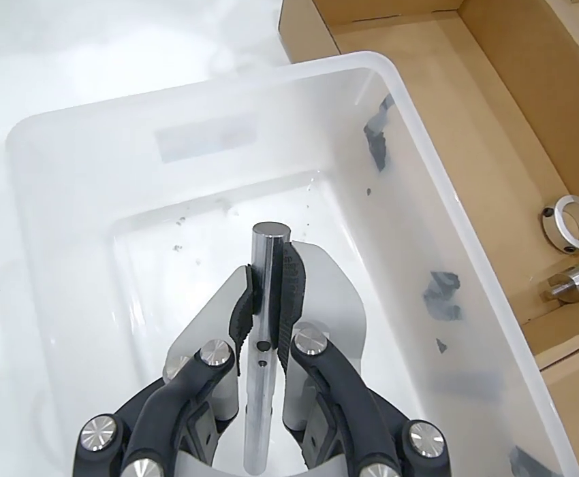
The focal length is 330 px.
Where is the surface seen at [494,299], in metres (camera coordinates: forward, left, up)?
(0.155, -0.095, -0.029)

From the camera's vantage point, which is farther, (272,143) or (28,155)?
(272,143)

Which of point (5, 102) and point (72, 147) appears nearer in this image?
point (72, 147)

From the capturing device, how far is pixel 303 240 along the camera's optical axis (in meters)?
0.250

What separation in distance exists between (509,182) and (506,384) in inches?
8.17

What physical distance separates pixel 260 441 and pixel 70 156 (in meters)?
0.170

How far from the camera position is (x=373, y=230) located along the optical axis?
0.788 feet

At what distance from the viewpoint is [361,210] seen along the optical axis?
250 millimetres

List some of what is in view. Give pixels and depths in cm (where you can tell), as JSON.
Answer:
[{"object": "steel shaft", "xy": [270, 240], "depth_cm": 11.4}, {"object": "ring", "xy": [569, 221]}, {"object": "clear bin", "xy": [402, 148]}]

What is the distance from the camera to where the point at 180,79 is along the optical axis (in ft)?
0.936

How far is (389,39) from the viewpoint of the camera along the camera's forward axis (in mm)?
330

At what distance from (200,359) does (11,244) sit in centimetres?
22.1

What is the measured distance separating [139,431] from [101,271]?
190mm

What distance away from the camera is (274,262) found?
0.382 feet

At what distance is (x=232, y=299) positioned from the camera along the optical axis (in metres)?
0.105

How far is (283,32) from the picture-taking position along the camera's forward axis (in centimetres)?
30.5

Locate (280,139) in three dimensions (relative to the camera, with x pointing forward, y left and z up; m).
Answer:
(0.229, 0.009, 0.066)

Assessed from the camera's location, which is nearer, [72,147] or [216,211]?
[72,147]
